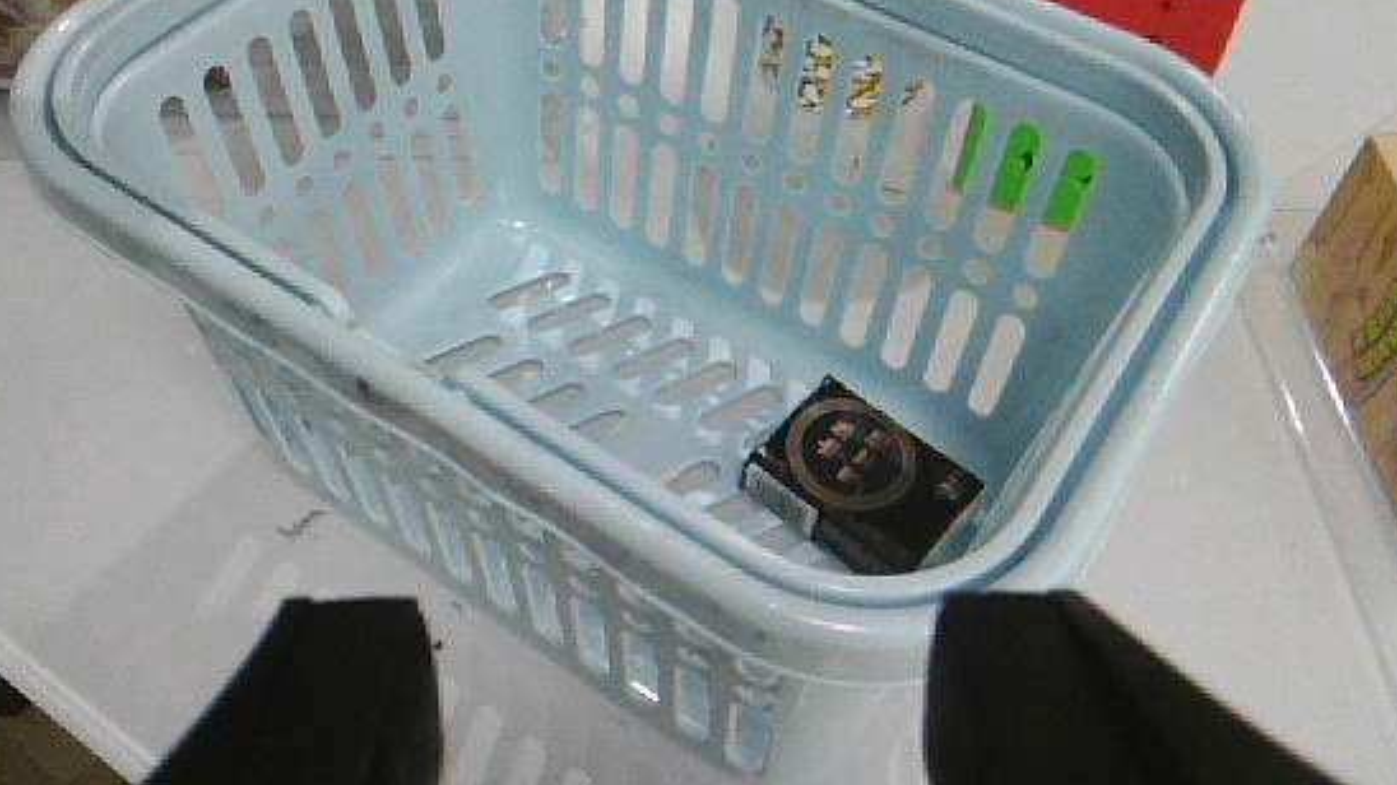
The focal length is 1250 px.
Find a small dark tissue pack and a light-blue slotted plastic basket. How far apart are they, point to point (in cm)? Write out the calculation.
Small dark tissue pack: pixel (845, 475), depth ~ 45.6 cm
Light-blue slotted plastic basket: pixel (526, 144), depth ~ 53.3 cm
Gap across the image ~ 18.2 cm
Depth gap = 53.3 - 45.6 = 7.7 cm
Straight-line distance = sqrt(gap across the image**2 + depth gap**2) = sqrt(18.2**2 + 7.7**2) = 19.8 cm
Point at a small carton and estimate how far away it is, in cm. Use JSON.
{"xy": [1388, 253], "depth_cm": 49.3}
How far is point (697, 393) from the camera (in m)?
0.511
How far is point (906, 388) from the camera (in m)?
0.497
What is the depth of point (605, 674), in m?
0.416
